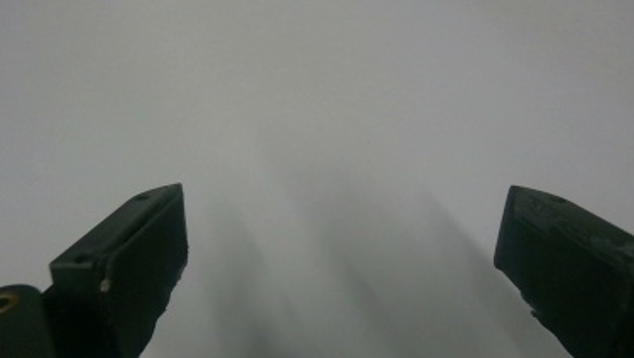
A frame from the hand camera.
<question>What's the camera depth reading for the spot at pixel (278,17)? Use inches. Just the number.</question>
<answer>9.1</answer>
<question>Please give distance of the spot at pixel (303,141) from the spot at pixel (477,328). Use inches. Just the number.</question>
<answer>4.2</answer>
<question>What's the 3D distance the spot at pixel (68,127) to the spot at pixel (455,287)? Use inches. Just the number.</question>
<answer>7.3</answer>
